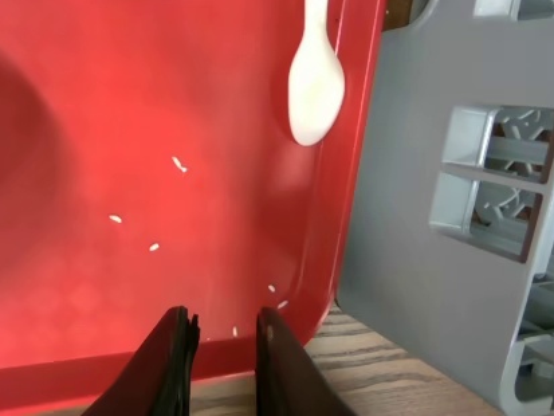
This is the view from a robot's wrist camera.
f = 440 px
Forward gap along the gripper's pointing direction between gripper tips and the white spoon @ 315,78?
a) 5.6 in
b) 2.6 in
a)
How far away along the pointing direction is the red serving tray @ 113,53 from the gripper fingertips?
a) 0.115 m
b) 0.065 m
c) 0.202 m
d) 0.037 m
a)
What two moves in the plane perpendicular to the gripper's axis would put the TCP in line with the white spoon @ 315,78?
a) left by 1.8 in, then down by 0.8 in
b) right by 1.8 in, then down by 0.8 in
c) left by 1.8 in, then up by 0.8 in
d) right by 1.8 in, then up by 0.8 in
d)
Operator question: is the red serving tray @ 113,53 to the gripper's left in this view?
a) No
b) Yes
b)
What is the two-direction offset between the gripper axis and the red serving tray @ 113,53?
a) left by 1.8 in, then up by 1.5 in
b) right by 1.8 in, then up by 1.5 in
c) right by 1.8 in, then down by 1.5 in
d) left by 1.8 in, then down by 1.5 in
a)
